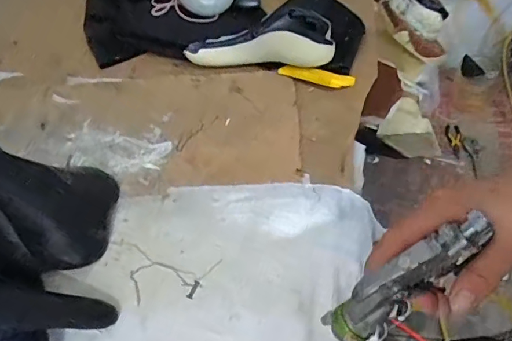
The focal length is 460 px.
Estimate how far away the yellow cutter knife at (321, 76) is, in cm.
80.0
